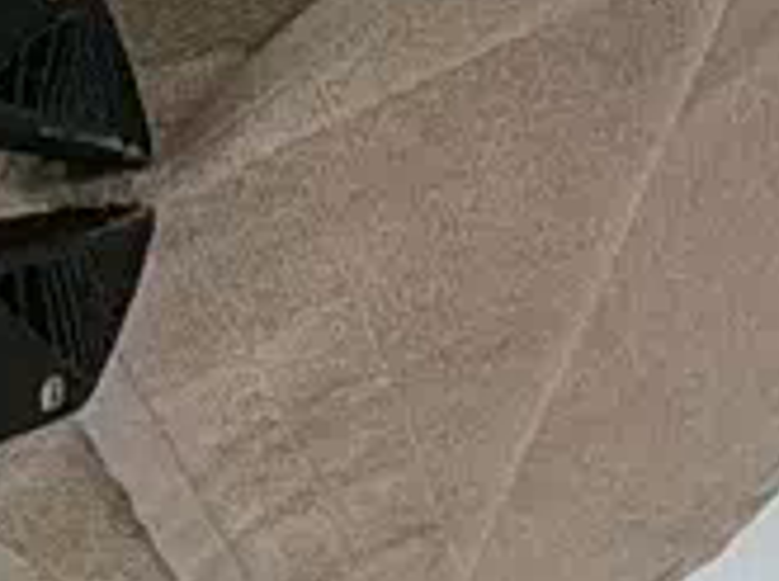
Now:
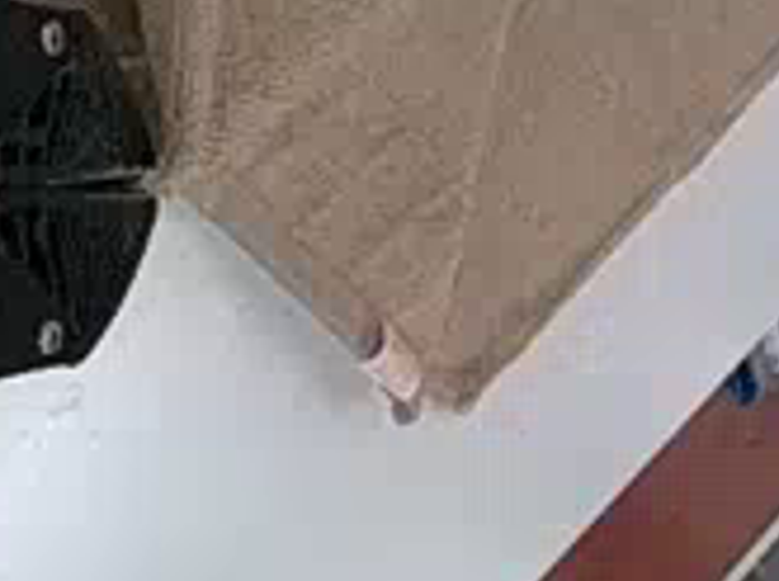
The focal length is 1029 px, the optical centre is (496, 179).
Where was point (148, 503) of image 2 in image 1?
out of view
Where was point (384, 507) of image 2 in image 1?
out of view
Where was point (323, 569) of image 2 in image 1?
out of view
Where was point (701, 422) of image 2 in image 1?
out of view
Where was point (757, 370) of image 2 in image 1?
out of view
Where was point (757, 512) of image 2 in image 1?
out of view
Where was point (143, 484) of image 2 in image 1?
out of view
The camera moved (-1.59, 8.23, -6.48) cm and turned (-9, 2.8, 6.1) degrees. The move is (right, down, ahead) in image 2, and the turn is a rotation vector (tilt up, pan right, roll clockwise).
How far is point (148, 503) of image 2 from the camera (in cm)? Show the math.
Match in image 1: out of view, so can't triangulate
Depth ~ 39.3 cm
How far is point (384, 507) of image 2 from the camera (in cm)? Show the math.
Match in image 1: out of view, so can't triangulate
Depth ~ 48.2 cm
